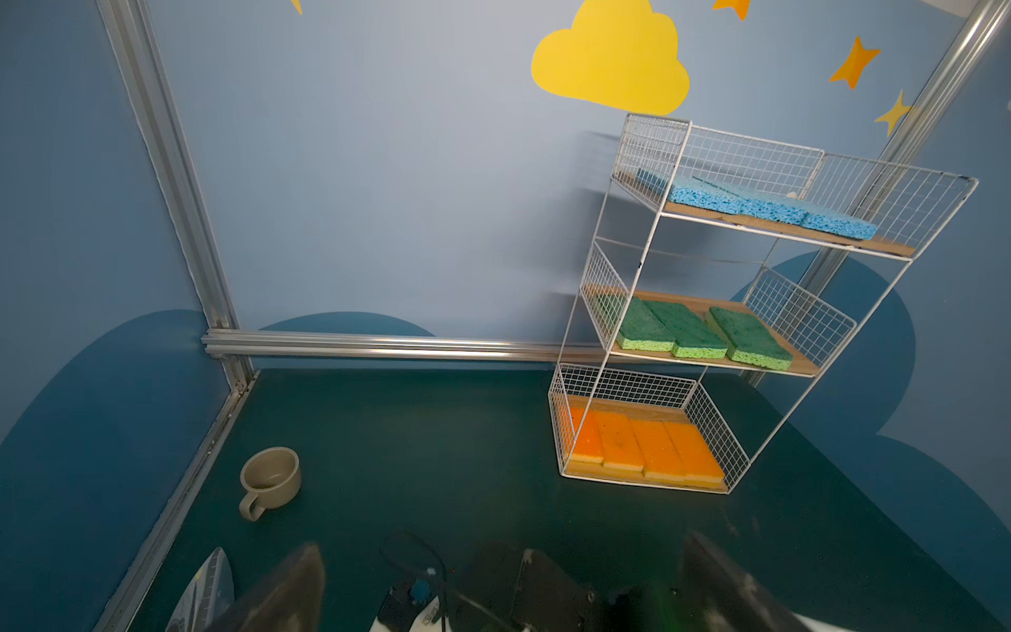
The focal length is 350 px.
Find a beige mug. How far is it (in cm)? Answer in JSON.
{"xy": [271, 470], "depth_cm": 45.5}
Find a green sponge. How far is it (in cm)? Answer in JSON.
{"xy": [756, 349], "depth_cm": 45.2}
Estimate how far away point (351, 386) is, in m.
0.629
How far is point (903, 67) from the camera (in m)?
0.555
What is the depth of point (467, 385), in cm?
67.7
